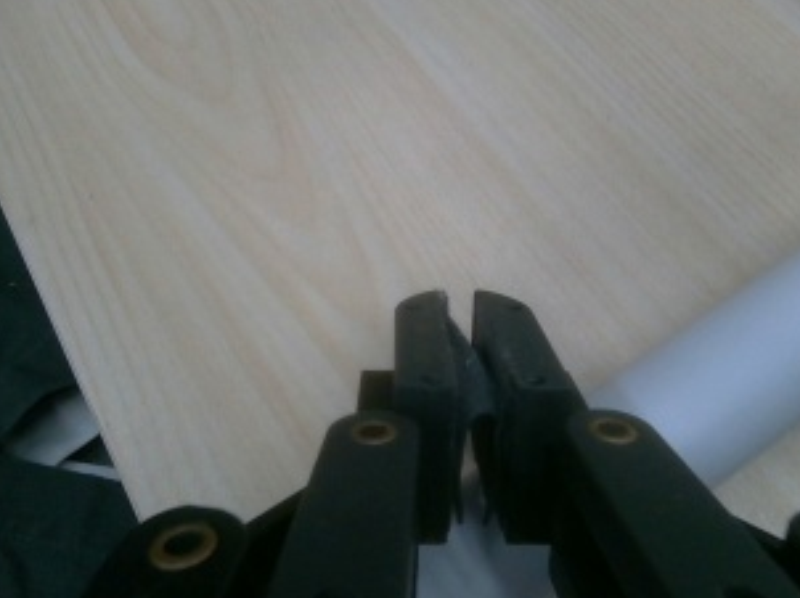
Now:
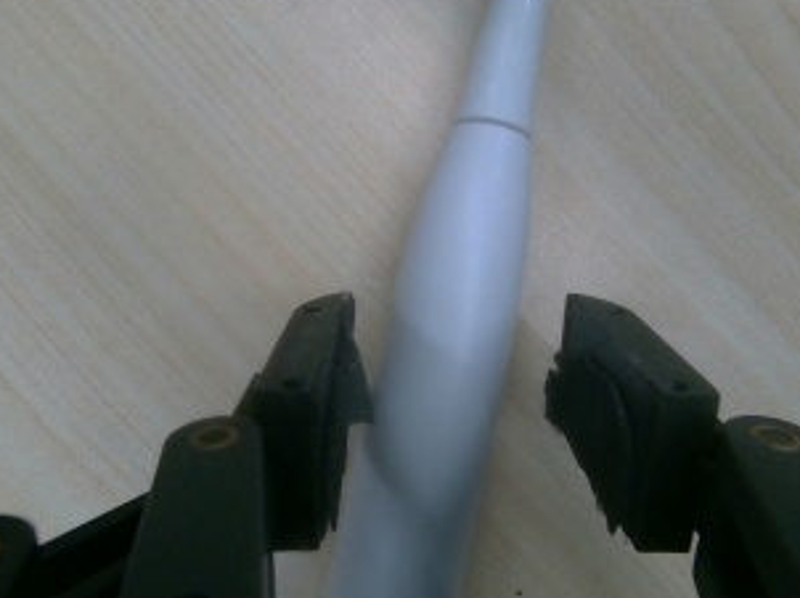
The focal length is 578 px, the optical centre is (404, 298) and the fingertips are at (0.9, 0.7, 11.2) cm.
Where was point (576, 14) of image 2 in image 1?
out of view
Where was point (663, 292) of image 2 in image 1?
out of view
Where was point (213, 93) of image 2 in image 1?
[701, 162]
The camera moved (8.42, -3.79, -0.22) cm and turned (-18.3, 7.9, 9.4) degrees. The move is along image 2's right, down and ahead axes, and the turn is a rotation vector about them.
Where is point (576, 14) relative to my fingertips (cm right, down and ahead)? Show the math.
Match in image 1: out of view, so can't triangulate
Depth by eye ≈ 12.8 cm
Right of the camera = (x - centre x) · depth / focal length = (576 - 404) · 12.8 / 578 = 3.8 cm
Down from the camera = (y - centre y) · depth / focal length = (14 - 298) · 12.8 / 578 = -6.3 cm
Offset = (right, down, depth) - fingertips = (3.8, -6.3, 12.8) - (0.9, 0.7, 11.2) = (2.9, -7.0, 1.6) cm
Between the fingers? no
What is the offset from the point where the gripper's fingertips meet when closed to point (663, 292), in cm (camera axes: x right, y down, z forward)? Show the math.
Match in image 1: out of view, so can't triangulate
Depth by eye ≈ 12.8 cm
Right of the camera = (x - centre x) · depth / focal length = (663 - 404) · 12.8 / 578 = 5.7 cm
Down from the camera = (y - centre y) · depth / focal length = (292 - 298) · 12.8 / 578 = -0.1 cm
Offset = (right, down, depth) - fingertips = (5.7, -0.1, 12.8) - (0.9, 0.7, 11.2) = (4.8, -0.8, 1.6) cm
Between the fingers? no
